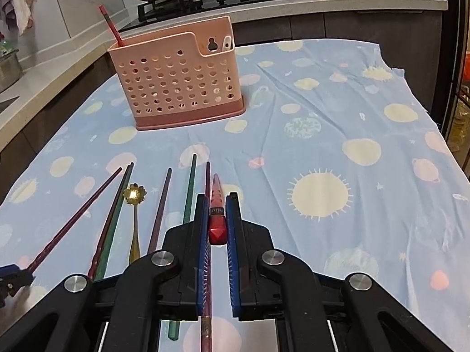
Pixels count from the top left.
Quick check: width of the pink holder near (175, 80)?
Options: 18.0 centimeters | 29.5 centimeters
18.0 centimeters
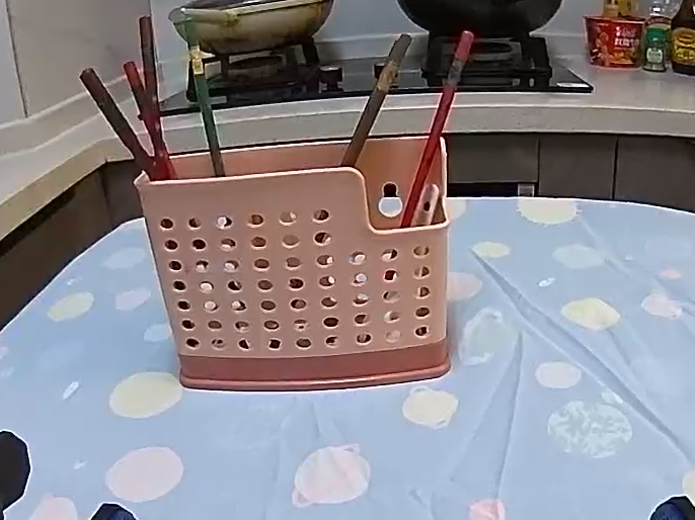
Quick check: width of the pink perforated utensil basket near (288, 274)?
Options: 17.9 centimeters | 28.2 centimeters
17.9 centimeters
